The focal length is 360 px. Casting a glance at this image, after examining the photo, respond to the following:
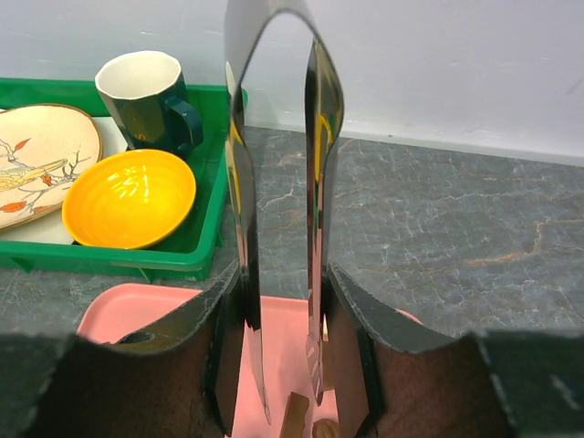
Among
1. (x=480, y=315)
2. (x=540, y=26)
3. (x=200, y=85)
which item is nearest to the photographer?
(x=480, y=315)

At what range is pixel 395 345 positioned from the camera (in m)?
0.067

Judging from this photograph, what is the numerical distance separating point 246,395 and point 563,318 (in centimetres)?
29.5

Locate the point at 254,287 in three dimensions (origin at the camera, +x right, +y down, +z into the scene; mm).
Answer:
(-13, 25, 130)

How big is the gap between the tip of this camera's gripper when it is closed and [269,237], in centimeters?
23.1

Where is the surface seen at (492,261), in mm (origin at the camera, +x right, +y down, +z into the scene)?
(206, 43, 361)

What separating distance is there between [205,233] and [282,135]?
216 mm

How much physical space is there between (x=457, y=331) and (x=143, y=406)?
327 millimetres

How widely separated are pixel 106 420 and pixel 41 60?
607mm

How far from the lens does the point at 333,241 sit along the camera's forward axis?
14.79 inches

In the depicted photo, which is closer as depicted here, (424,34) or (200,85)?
(424,34)

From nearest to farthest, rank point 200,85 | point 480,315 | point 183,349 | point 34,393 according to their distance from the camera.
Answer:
1. point 34,393
2. point 183,349
3. point 480,315
4. point 200,85

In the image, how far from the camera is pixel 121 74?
36.6 centimetres

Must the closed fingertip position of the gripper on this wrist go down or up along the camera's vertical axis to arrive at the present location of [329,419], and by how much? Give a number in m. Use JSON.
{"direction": "down", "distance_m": 0.130}

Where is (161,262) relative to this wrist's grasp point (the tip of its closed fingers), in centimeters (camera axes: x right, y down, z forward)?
(-10.3, 1.4, 14.2)

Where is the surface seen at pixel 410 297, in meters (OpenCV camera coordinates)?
(0.114, 0.074, 0.339)

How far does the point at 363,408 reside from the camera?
0.241 feet

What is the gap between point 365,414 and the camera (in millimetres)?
72

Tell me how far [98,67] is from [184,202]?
0.285 m

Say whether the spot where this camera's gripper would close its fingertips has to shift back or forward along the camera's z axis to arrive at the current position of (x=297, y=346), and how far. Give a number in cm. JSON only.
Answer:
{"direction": "forward", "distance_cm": 15.9}

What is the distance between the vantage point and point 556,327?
32.1 cm

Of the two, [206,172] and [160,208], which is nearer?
[160,208]

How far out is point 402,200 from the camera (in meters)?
0.408

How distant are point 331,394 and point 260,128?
0.338 metres

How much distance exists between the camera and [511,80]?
0.408 metres

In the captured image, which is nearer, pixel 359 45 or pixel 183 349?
pixel 183 349

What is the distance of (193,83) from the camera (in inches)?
18.83
